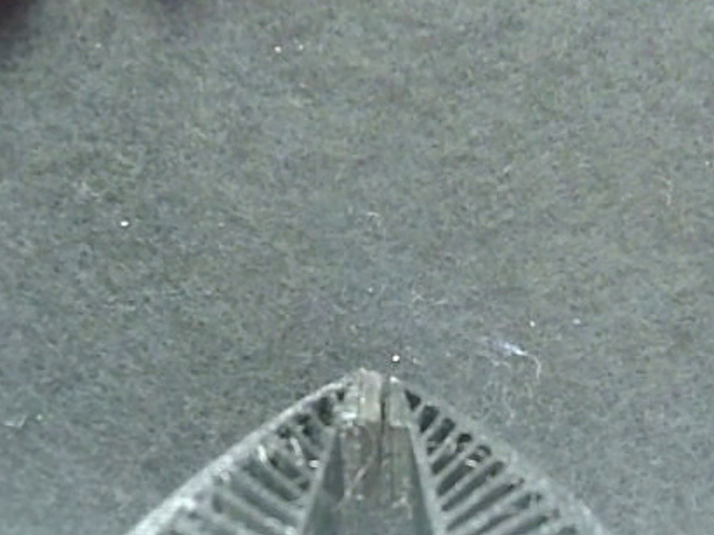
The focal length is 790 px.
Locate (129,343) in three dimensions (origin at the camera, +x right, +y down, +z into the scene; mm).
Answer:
(-45, 15, 158)

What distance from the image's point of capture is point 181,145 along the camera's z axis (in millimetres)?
161

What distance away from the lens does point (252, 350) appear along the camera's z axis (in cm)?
15.3

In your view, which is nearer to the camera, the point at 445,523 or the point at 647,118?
the point at 445,523

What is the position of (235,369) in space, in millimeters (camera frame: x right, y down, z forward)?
(-24, 20, 156)

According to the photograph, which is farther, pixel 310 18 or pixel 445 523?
pixel 310 18

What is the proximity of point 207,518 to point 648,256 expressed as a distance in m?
0.100

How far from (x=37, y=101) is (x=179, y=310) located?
52mm

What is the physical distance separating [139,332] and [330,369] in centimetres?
3.8

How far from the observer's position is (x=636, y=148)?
151 mm

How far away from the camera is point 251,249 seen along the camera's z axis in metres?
0.156

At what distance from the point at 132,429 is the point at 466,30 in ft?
0.337

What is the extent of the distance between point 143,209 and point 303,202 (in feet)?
0.104

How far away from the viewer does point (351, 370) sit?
0.153 m

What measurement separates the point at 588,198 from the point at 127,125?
0.093m

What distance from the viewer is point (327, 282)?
15.4 cm

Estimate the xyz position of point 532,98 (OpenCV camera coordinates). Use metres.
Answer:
(0.035, -0.034, 0.155)

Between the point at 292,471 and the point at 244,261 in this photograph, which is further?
the point at 244,261

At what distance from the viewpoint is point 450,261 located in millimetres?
152

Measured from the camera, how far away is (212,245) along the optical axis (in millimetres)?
157

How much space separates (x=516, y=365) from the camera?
0.153m
